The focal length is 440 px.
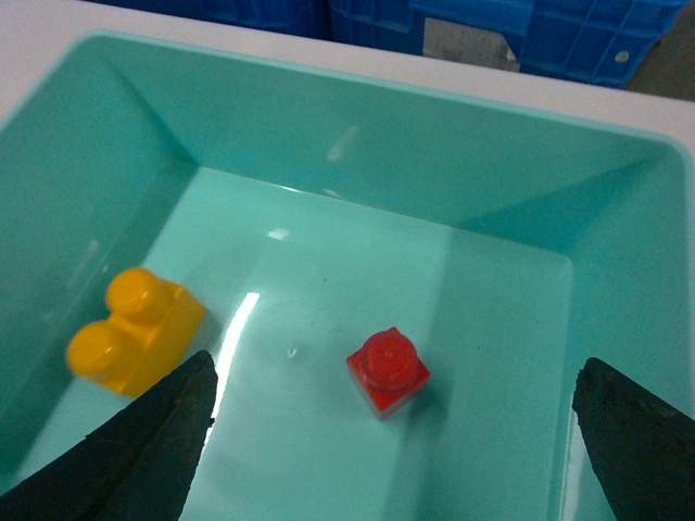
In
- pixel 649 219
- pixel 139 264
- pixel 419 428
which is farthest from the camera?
pixel 139 264

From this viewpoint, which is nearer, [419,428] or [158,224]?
[419,428]

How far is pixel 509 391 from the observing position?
0.236 meters

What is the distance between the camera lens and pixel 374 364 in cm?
19.3

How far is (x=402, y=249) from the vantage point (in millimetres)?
278

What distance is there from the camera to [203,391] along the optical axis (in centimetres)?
9.1

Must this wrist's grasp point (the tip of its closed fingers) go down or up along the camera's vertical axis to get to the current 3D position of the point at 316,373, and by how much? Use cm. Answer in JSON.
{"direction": "down", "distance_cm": 3.5}

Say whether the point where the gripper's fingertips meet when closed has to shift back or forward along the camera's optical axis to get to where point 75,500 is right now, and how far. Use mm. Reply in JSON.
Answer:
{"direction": "back", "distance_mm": 41}

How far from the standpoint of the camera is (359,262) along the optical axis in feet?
0.906

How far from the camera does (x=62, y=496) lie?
0.200 feet

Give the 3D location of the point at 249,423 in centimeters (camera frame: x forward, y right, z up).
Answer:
(23.7, -5.6, -8.3)

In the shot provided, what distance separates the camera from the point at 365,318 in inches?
10.24

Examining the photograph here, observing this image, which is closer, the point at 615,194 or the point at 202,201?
the point at 615,194

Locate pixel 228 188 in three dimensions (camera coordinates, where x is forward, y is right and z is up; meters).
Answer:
(0.305, -0.087, 0.058)

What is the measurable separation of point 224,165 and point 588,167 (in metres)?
0.225

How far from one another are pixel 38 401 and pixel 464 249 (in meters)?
0.262

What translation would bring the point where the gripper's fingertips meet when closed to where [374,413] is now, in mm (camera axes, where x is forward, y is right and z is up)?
(135, 2, -54)

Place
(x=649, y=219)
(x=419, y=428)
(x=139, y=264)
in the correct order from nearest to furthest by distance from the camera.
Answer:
1. (x=649, y=219)
2. (x=419, y=428)
3. (x=139, y=264)

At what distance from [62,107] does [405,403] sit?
0.791 feet

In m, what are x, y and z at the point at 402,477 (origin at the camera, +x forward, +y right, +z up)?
(0.222, 0.025, -0.105)

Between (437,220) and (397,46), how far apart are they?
259 millimetres

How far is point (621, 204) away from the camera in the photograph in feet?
0.696

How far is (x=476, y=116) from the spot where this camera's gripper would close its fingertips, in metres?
0.149

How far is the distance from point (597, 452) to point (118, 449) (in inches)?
3.63

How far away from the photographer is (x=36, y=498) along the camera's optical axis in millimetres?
61

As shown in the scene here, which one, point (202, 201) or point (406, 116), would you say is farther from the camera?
point (202, 201)

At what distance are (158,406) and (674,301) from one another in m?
0.177
